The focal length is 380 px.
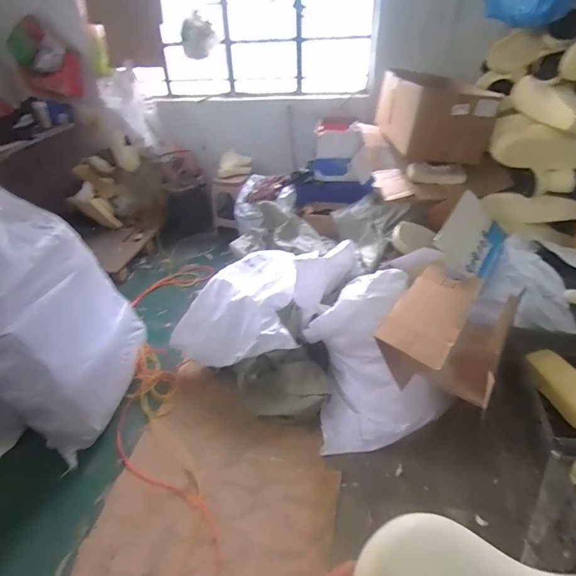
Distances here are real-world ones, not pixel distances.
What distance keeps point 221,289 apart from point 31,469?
1029 millimetres

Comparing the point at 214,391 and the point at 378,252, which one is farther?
the point at 378,252

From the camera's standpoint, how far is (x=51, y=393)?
1.437 m

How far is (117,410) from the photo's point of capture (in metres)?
1.721

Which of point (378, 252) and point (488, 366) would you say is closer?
point (488, 366)

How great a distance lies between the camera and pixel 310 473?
1.439 m

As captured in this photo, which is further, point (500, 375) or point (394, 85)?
point (394, 85)

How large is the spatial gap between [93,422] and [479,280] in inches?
67.37

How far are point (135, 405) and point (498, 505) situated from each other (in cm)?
149.6

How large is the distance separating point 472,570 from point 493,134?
1.998 metres

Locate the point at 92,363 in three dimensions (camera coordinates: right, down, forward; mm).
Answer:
(-814, 315, 1600)

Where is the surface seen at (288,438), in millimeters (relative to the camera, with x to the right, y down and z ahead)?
(4, 599, 1530)

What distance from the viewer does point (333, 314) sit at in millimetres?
1540

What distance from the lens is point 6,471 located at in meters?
1.475

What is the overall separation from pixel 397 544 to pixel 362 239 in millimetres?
1934

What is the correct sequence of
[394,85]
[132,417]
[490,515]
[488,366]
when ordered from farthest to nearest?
[394,85]
[132,417]
[490,515]
[488,366]

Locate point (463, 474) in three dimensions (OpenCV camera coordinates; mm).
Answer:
(638, 679, 1402)

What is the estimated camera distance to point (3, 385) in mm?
1415

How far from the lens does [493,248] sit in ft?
5.710

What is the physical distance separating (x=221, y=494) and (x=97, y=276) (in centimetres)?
108.7

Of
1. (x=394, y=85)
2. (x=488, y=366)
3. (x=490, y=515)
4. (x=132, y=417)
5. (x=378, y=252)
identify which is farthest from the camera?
(x=394, y=85)

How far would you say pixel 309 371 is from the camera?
1.631 m

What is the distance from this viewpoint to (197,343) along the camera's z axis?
1.919 m
